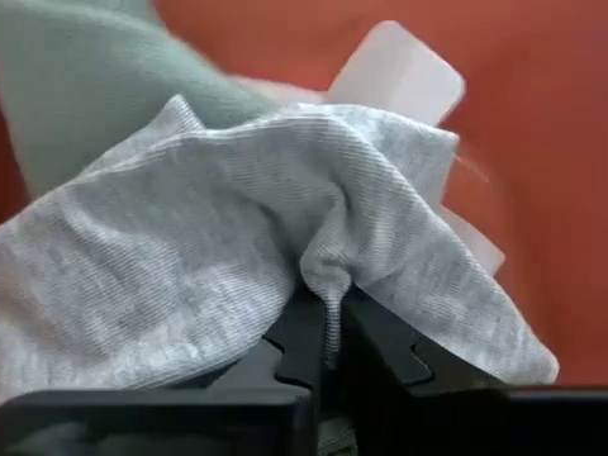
the spot at (129, 231) distance to camera (centimeters) = 8.7
depth to the light grey cloth at pixel (200, 241) (centimeters) = 9.1
depth of the spot at (109, 228) (centimeters) = 8.6
camera range to the grey-green cloth at pixel (99, 76) (centimeters) = 9.6
camera depth of the spot at (67, 264) (centimeters) = 8.3
